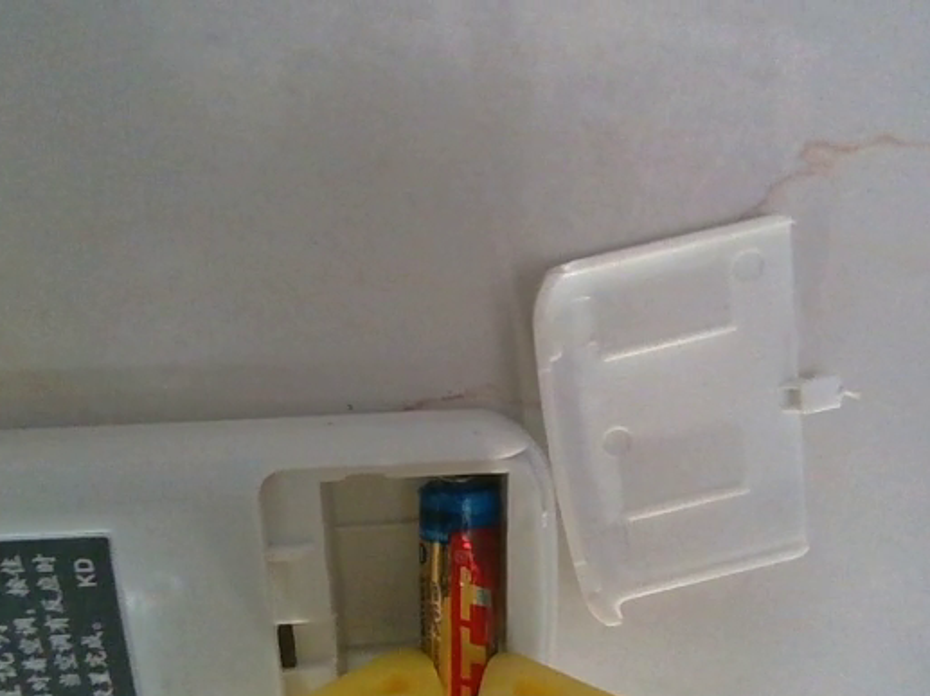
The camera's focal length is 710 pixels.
Tell me: which way should the gripper move sideways to line up with the battery cover near 679,414, left or right?
Right
Horizontally, does moving the gripper right lead away from the face-down white remote control near 103,477?
Yes
Which vertical direction in the image leads the gripper toward the battery cover near 679,414?
Up
